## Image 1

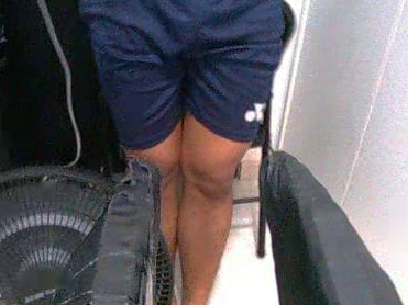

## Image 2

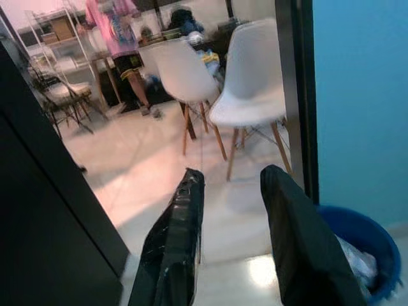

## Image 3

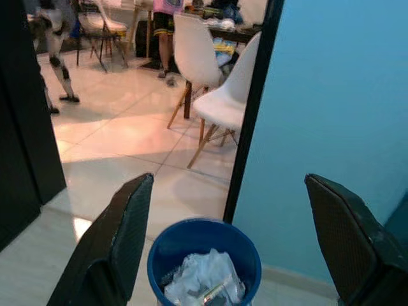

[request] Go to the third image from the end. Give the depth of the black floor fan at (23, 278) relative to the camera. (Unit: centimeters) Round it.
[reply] 57 centimetres.
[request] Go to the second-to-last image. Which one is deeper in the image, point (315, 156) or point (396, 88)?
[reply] Point (315, 156).
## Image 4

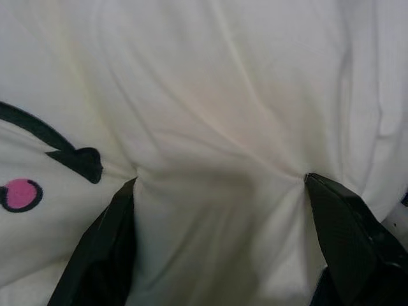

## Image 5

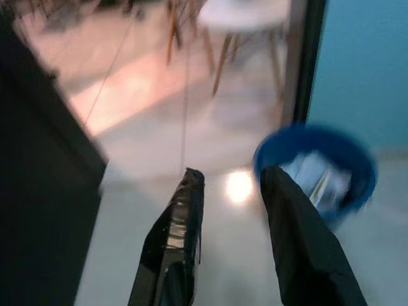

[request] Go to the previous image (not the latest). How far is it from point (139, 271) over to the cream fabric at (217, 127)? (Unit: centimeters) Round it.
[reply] 5 centimetres.
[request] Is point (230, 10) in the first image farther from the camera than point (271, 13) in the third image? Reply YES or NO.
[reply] YES.
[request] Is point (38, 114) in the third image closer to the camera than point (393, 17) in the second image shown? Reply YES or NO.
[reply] NO.
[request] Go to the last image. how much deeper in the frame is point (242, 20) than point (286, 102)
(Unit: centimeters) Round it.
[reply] 14 centimetres.
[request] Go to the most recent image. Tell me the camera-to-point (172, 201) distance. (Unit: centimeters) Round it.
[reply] 8 centimetres.
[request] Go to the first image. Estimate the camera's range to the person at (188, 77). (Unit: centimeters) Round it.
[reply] 75 centimetres.
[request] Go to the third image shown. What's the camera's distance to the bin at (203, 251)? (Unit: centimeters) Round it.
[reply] 85 centimetres.
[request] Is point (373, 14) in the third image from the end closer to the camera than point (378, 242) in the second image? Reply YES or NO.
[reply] YES.
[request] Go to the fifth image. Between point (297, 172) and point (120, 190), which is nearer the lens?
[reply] Point (297, 172).
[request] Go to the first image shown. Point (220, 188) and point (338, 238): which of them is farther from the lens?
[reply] Point (220, 188).
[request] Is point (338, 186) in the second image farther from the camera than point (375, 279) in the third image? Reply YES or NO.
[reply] YES.
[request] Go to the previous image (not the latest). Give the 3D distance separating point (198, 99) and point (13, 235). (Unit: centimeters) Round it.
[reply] 7 centimetres.
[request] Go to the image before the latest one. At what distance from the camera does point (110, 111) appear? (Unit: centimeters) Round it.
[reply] 9 centimetres.
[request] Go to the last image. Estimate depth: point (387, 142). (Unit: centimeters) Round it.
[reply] 90 centimetres.
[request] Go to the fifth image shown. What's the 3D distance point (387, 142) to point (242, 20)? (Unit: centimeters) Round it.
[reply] 70 centimetres.
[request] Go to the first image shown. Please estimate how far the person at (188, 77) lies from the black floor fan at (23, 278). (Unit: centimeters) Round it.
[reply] 40 centimetres.
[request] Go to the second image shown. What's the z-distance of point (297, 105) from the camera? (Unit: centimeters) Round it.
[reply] 74 centimetres.
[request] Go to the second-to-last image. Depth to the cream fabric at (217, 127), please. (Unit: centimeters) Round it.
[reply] 9 centimetres.
